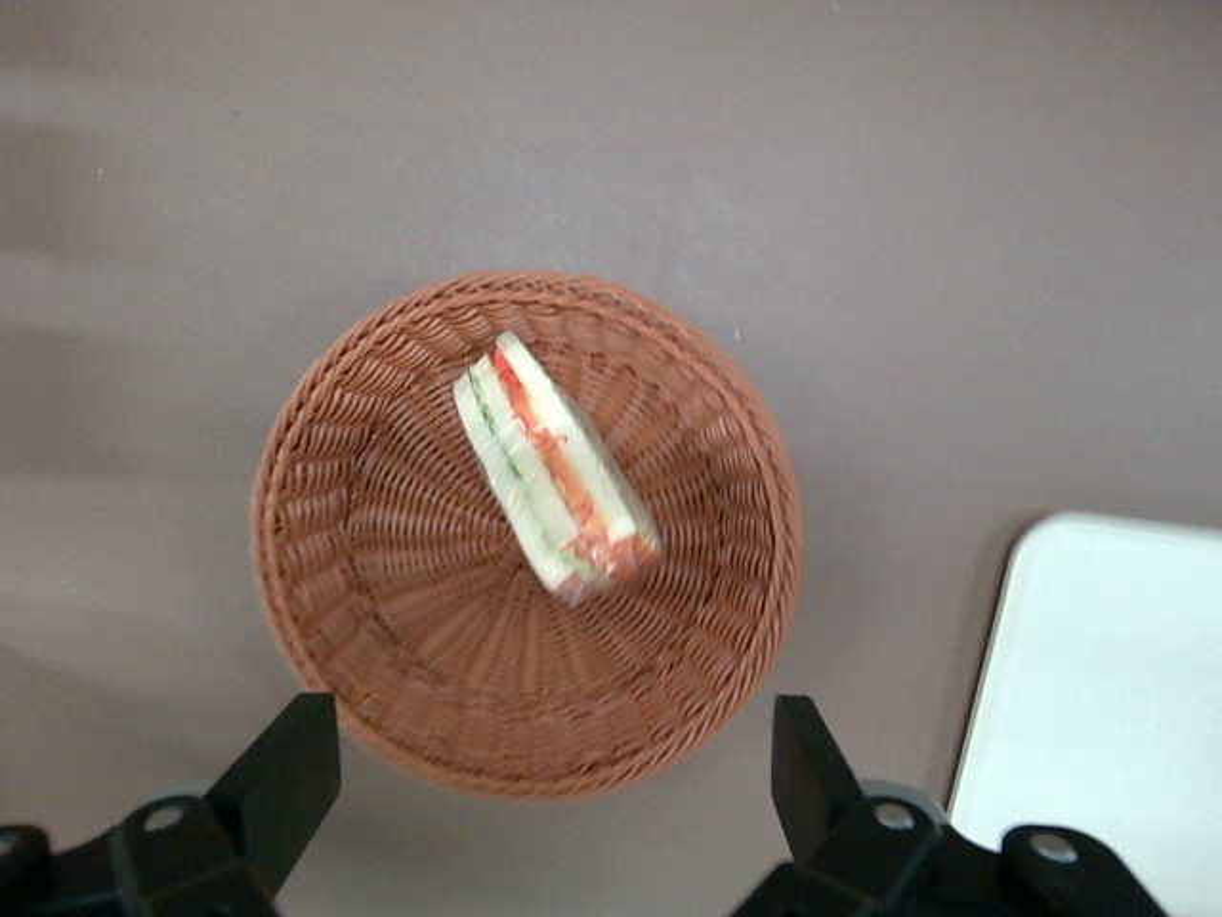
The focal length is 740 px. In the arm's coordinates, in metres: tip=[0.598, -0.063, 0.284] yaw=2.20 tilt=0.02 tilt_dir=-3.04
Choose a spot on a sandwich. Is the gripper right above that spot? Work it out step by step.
Sandwich: pixel (554, 488)
Where the gripper would land: (581, 538)
Error right in the image ≈ -0.012 m
Error up in the image ≈ 0.019 m
Image right, in the arm's axes = (cos(yaw), sin(yaw)) = (cos(2.20), sin(2.20)) = (-0.589, 0.808)
Image up, in the arm's axes = (-sin(yaw), cos(yaw)) = (-0.808, -0.589)
Move = error right × image right + error up × image up = -0.012 × (-0.589, 0.808) + 0.019 × (-0.808, -0.589) = (-0.008, -0.021) m
New position = tip + move = (0.598, -0.063) + (-0.008, -0.021) = (0.590, -0.084) m
Distance to move = √((-0.008)² + (-0.021)²) = 0.022 m
Lined up (within 0.02 m)? 0.022 ≥ 0.02, so no
